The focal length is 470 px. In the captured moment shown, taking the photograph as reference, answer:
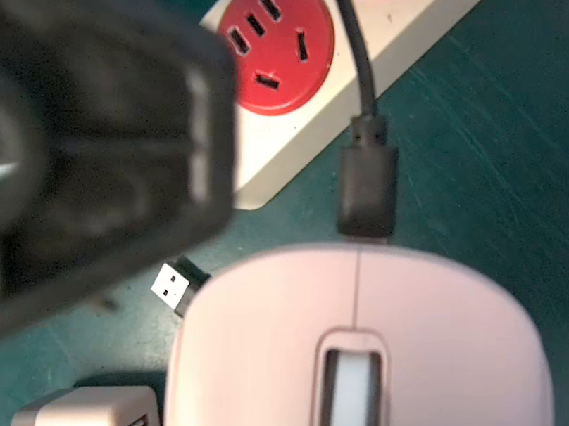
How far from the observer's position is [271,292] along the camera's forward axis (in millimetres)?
70

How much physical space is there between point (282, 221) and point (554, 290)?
0.301ft

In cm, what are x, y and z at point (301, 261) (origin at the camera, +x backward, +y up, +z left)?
(-6.9, -0.7, -0.3)

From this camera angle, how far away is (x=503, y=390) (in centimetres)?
6.3

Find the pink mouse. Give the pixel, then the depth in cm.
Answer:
(358, 418), 6.4 cm

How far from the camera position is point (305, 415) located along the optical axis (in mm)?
66

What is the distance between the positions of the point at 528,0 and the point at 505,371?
4.72 inches

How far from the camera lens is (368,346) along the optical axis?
65mm

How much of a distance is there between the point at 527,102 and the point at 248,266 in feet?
0.370

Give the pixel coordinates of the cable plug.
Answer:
[365, 184]

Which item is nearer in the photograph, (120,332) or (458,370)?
(458,370)

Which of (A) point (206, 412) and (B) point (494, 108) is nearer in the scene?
(A) point (206, 412)

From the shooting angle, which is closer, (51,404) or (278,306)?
(278,306)

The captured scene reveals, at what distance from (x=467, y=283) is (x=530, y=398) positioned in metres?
0.018

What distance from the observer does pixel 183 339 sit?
7.3 centimetres

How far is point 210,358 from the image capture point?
0.232 ft

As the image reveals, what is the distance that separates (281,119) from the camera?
139 millimetres

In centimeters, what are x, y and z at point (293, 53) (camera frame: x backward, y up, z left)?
(-13.4, 4.1, -0.3)

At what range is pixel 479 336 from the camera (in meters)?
0.065
